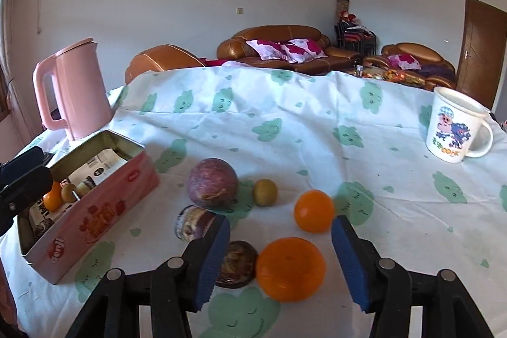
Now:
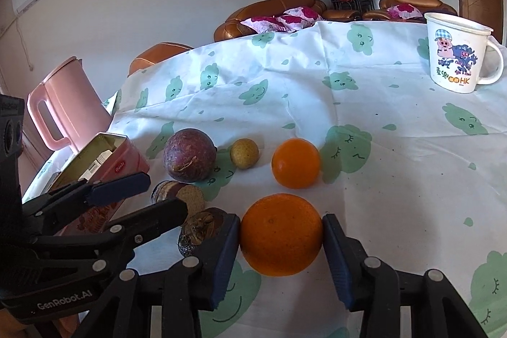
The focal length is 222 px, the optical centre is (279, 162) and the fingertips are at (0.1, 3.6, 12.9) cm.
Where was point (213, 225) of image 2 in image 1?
[244, 257]
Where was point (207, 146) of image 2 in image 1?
[234, 180]
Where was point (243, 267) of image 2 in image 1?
[263, 295]
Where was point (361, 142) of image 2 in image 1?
[365, 200]
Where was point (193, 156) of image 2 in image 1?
[222, 187]
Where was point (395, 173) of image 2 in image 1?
[389, 229]
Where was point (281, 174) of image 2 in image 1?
[302, 220]
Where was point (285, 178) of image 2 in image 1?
[305, 224]
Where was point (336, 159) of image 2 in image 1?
[346, 212]
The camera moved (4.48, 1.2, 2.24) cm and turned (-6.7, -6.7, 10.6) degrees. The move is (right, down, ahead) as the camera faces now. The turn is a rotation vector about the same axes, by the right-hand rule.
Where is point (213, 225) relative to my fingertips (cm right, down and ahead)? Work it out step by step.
Match in image 1: (244, 257)
Lens distortion: small
Without the rotation = (244, 257) rotated by (6.7, 6.7, -10.6) degrees = (286, 229)
Disparity in x = 286 − 213 = 73 px
Pixels from centre = 286 − 279 = 7 px
Depth = (focal length × move right − pixels from centre × move ahead) / disparity = (222 × 4.48 − 7 × 2.24) / 73 = (994.56 − 15.68) / 73 = 978.88 / 73 = 13.4 cm
Right of the camera ≈ -4.2 cm
Down from the camera ≈ 4.0 cm
Offset = (right, down, depth) − fingertips = (-4.2, 4.0, 13.4) − (0.1, 3.6, 12.9) = (-4.3, 0.4, 0.5) cm
Between the fingers? maybe
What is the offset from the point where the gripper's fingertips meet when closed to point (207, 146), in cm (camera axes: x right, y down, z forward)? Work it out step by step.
Match in image 1: (234, 180)
Lens distortion: small
Without the rotation = (234, 180) rotated by (6.7, 6.7, -10.6) degrees = (262, 159)
Disparity in x = 262 − 207 = 55 px
Pixels from centre = 262 − 279 = -17 px
Depth = (focal length × move right − pixels from centre × move ahead) / disparity = (222 × 4.48 − (-17) × 2.24) / 55 = (994.56 − (-38.08)) / 55 = 1032.64 / 55 = 18.8 cm
Right of the camera ≈ -6.4 cm
Down from the camera ≈ -1.4 cm
Offset = (right, down, depth) − fingertips = (-6.4, -1.4, 18.8) − (0.1, 3.6, 12.9) = (-6.5, -5.0, 5.9) cm
Between the fingers? no
